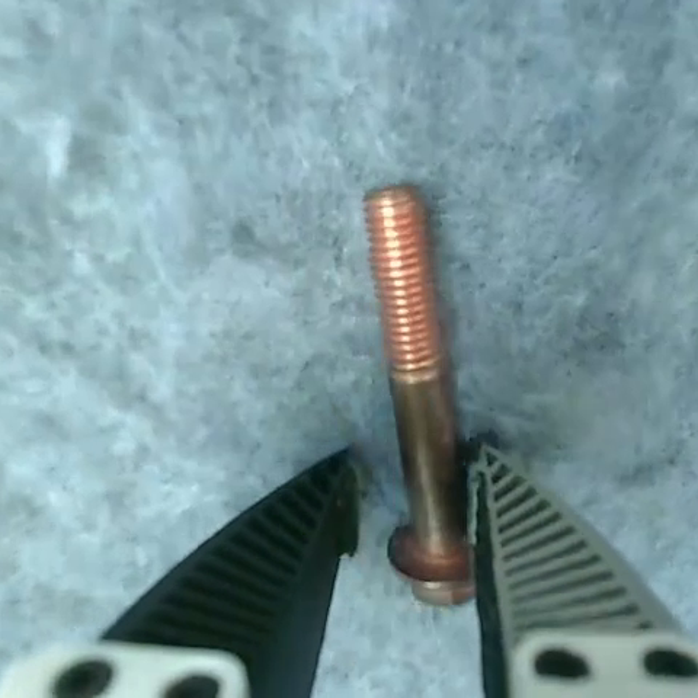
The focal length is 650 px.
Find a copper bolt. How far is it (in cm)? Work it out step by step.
Position in the image: (418, 378)
Opposite edges: (393, 187), (434, 601)
Span in pixels = sqrt((434 - 393)**2 + (601 - 187)**2) = 416 px
Real span ~ 7.2 cm
Distance = focal length * real span / span in pixels = 650 * 7.2 / 416 = 11.2 cm
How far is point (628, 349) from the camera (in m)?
0.128
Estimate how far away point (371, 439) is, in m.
0.119
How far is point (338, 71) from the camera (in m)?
0.091
